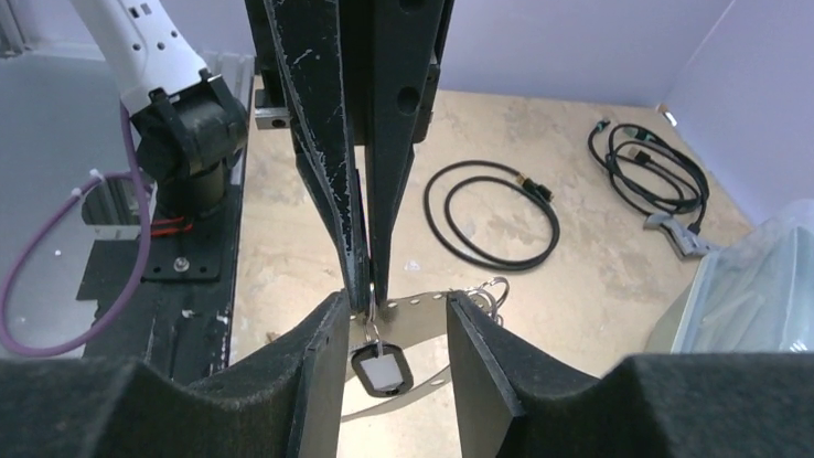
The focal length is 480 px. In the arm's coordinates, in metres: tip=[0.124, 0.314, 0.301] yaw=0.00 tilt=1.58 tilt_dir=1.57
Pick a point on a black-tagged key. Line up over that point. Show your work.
Black-tagged key: pixel (384, 374)
Where the gripper would land: (371, 363)
Offset right in the picture ~ 0.006 m
Offset up in the picture ~ -0.001 m
Picture right, in the arm's axes = (cos(yaw), sin(yaw)) = (cos(0.00), sin(0.00)) = (1.000, 0.000)
Picture up, in the arm's axes = (-sin(yaw), cos(yaw)) = (0.000, 1.000)
Move = offset right * picture right + offset up * picture up = 0.006 * (1.000, 0.000) + (-0.001) * (0.000, 1.000) = (0.006, -0.001) m
Target = tip + move = (0.124, 0.314) + (0.006, -0.001) = (0.130, 0.313) m
Length of the move = sqrt(0.006**2 + (-0.001)**2) = 0.006 m
Lined up before the move (within 0.02 m)? 0.006 < 0.02, so yes
